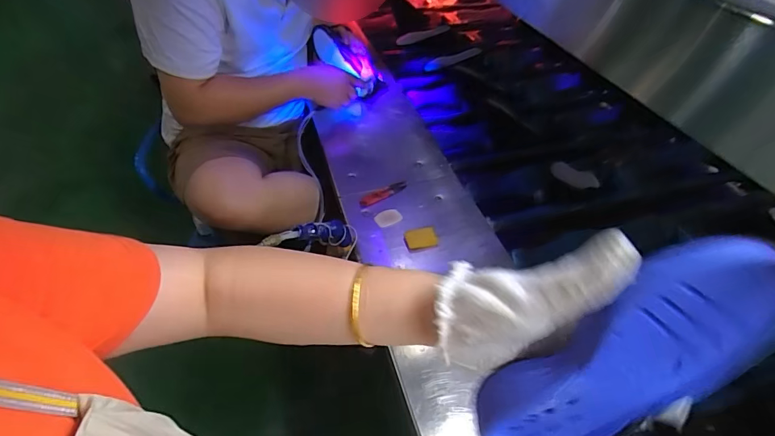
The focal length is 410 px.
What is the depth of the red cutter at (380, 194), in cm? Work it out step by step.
Edges: (359, 204), (406, 182)
Physical size parallel to the image plane ≈ 9.6 cm
Size in pixels = √((406 − 359)² + (204 − 182)²) = 52 px
Depth = focal length × physical size / size in pixels = 410 × 9.6 / 52 = 75.7 cm
